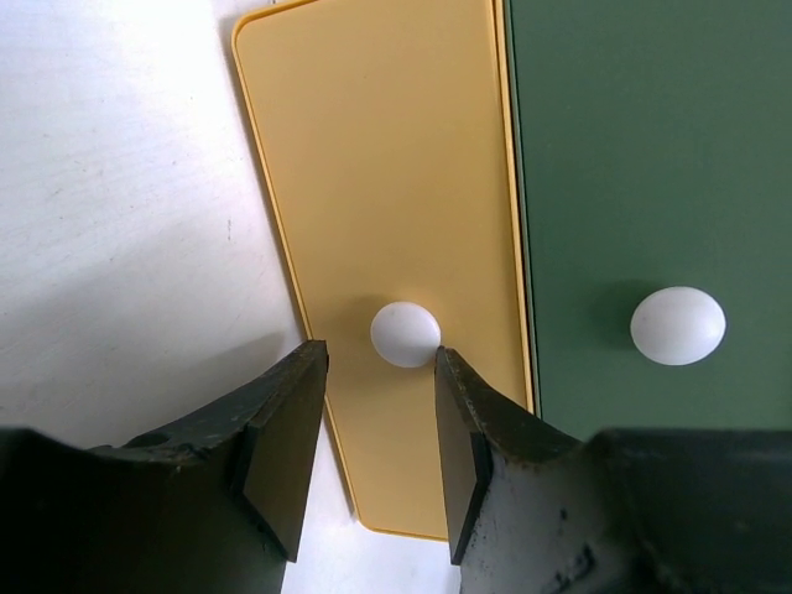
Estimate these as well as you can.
Input: How long is a straight line from the fingertips to the green drawer at (x=644, y=149)? Use a full sentence.
Output: The green drawer at (x=644, y=149) is located 9 centimeters from the end effector's fingertips.
Input: Give a pixel on a yellow drawer, and its distance along the optical axis in cm.
Output: (x=384, y=173), 13 centimeters
